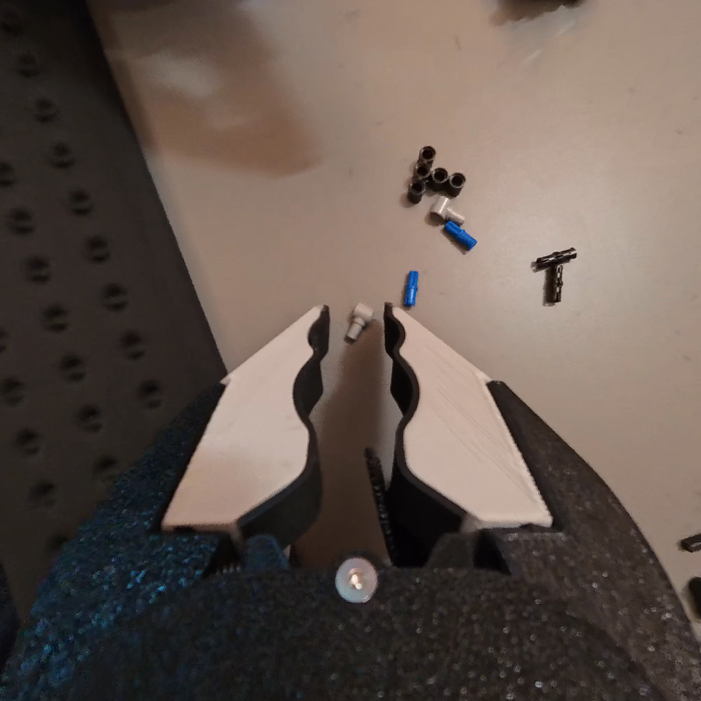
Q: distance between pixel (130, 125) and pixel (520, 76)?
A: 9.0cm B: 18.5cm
B: 18.5cm
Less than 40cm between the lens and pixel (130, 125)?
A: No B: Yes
B: Yes
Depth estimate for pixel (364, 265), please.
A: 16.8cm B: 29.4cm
A: 16.8cm
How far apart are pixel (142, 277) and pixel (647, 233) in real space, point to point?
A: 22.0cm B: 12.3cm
A: 22.0cm
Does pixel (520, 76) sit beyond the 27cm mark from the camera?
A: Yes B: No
B: No
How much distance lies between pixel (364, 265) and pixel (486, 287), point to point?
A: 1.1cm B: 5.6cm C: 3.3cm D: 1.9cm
B: 5.6cm
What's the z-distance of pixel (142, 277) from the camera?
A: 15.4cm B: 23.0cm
A: 15.4cm
